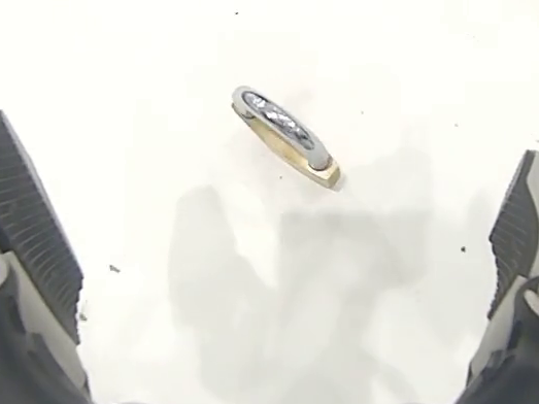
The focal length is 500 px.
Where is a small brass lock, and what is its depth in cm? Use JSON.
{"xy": [285, 138], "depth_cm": 17.9}
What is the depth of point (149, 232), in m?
0.213
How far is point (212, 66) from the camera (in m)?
0.224
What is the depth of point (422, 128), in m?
0.205
